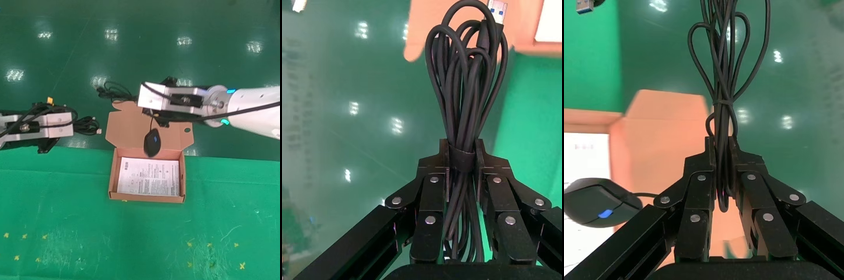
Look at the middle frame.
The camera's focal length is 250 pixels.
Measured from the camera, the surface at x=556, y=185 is 354 mm away.
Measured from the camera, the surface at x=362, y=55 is 713 mm away.
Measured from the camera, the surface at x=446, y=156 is 144 mm away.
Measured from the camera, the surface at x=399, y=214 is 105 mm away.
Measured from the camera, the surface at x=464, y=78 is 139 mm away.
